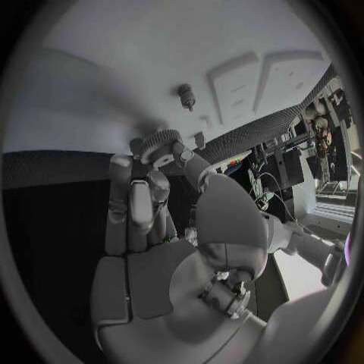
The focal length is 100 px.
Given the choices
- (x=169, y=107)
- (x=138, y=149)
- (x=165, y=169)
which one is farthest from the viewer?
(x=165, y=169)

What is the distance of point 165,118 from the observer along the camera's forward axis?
11.8 centimetres

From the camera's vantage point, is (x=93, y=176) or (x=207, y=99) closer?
(x=207, y=99)

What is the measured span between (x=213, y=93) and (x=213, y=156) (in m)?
0.37

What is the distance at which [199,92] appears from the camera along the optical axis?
0.09 metres

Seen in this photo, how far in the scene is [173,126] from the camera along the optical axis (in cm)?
14.1

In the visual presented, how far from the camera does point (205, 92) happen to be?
9.3 centimetres

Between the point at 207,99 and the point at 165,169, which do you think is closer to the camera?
the point at 207,99

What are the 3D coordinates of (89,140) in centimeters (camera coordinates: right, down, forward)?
(-10.9, -4.0, 9.2)

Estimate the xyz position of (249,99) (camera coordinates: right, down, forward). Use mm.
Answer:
(100, -94, 108)

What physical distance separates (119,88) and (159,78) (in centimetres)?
3.3

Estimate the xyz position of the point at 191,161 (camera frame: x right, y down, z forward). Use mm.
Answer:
(12, -16, 98)

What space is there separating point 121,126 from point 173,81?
0.07 metres

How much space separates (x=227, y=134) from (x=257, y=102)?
0.13 meters

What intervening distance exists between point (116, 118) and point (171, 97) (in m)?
0.06

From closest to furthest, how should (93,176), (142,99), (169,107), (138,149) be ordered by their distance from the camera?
(142,99) → (169,107) → (138,149) → (93,176)

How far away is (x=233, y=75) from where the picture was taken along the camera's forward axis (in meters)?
0.07

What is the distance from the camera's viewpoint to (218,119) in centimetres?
15.7

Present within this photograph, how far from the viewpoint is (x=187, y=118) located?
13.3cm

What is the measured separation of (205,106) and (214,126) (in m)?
0.07

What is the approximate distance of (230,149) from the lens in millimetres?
405

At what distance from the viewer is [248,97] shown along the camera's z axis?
10.3 centimetres

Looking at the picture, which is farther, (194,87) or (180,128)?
(180,128)
